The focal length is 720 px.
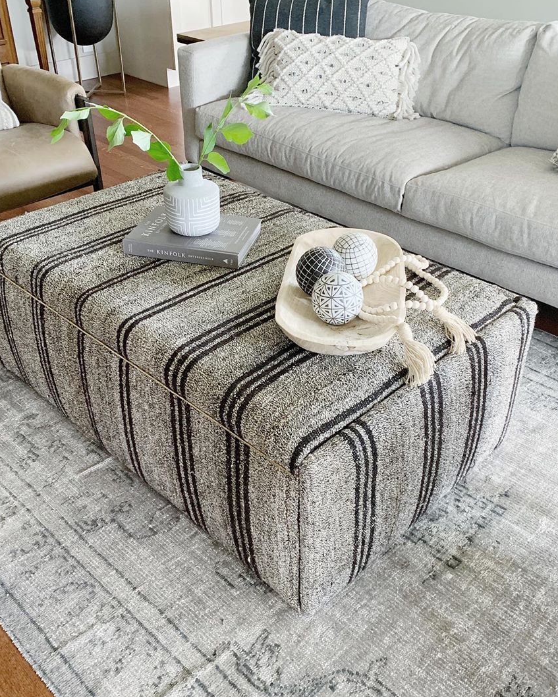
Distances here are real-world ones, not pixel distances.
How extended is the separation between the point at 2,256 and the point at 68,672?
975mm

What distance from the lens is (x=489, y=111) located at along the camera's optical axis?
101 inches

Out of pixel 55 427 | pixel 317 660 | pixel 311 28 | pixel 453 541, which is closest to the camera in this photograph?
pixel 317 660

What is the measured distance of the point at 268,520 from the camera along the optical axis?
49.6 inches

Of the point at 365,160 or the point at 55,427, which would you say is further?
the point at 365,160

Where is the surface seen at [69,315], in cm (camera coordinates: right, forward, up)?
(-45, 158, 7)

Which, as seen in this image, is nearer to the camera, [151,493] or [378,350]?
[378,350]

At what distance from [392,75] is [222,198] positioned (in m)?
1.07

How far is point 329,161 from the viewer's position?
242cm

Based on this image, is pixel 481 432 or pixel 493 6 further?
pixel 493 6

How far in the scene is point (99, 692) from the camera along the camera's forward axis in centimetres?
124

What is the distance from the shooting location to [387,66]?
8.67 feet

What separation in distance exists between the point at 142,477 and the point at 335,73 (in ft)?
5.77

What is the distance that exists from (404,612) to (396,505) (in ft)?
0.66

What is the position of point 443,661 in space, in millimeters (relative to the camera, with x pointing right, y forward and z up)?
(293, 1267, -558)

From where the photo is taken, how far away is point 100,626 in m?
1.35

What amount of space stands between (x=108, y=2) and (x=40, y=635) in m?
3.73

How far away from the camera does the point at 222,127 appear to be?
1.64 m

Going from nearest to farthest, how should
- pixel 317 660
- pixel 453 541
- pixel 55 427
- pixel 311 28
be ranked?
pixel 317 660 < pixel 453 541 < pixel 55 427 < pixel 311 28

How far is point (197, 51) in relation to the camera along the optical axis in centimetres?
282

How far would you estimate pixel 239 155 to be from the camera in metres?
2.80

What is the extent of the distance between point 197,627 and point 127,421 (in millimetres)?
451

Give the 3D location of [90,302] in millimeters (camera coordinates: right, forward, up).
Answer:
(-396, 1528, 96)
